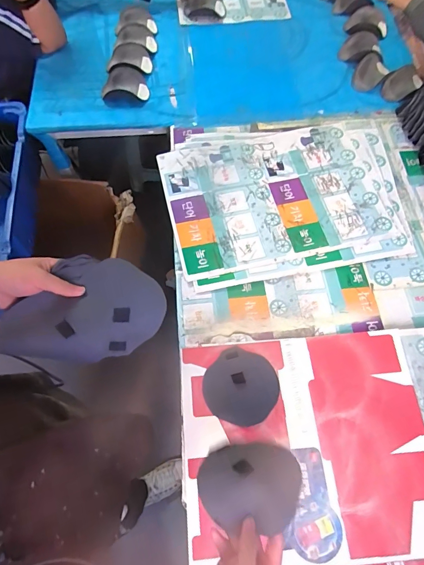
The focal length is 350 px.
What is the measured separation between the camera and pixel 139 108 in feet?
3.577

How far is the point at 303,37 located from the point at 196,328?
1.163m

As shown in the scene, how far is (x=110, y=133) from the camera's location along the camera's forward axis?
1.112m

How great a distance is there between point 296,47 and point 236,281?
37.38 inches

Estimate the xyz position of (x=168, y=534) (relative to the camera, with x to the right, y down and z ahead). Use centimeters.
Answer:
(-16.0, 92.2, 127.0)

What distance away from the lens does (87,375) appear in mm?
1372

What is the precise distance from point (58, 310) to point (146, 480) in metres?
1.013

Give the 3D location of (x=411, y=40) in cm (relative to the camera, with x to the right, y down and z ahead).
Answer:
(80.3, -97.3, 144.6)

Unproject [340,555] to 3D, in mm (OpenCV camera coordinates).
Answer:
(222, 470, 598)

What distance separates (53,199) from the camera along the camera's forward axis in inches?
48.72

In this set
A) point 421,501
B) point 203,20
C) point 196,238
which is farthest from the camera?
point 203,20

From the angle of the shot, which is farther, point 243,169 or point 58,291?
point 243,169

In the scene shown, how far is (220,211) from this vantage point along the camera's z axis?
90.5 cm

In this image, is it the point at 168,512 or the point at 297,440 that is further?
the point at 168,512

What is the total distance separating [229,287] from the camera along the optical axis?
81.5 centimetres

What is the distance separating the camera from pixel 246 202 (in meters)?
0.922

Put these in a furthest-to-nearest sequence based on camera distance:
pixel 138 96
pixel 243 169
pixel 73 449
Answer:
pixel 138 96 > pixel 243 169 > pixel 73 449

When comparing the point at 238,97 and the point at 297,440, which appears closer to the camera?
the point at 297,440

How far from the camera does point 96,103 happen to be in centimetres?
109.5

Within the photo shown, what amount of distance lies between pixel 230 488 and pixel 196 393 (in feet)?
0.739

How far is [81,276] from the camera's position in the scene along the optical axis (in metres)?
0.552

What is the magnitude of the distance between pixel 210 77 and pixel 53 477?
3.808 ft

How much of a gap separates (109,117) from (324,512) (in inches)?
45.09
